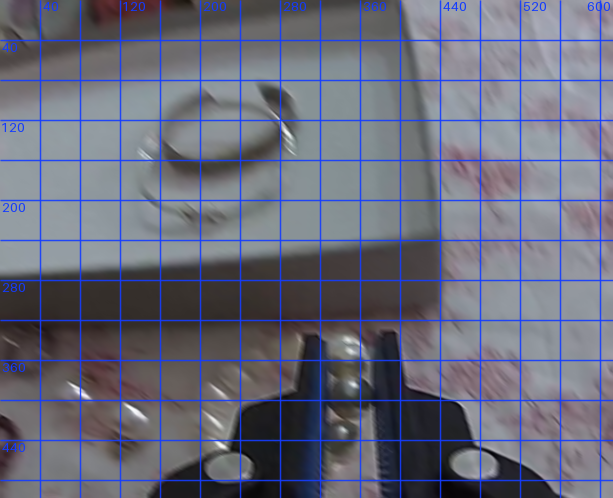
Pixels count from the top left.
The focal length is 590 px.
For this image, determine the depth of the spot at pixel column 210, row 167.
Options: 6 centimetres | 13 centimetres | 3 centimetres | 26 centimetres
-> 26 centimetres
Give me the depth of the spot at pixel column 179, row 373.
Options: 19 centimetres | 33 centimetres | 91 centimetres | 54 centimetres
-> 19 centimetres
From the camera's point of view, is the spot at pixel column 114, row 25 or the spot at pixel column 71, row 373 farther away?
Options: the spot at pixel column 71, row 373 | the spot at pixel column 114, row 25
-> the spot at pixel column 114, row 25
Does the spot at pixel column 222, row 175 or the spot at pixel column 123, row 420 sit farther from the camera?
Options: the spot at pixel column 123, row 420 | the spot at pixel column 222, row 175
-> the spot at pixel column 222, row 175
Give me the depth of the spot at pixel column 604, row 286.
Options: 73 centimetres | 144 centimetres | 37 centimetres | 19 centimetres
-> 19 centimetres
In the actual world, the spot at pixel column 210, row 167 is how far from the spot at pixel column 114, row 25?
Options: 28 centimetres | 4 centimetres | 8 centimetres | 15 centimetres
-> 15 centimetres
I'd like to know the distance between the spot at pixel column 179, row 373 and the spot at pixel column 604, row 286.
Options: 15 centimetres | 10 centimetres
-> 15 centimetres
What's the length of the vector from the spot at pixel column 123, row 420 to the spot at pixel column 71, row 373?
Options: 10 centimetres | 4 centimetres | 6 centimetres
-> 4 centimetres
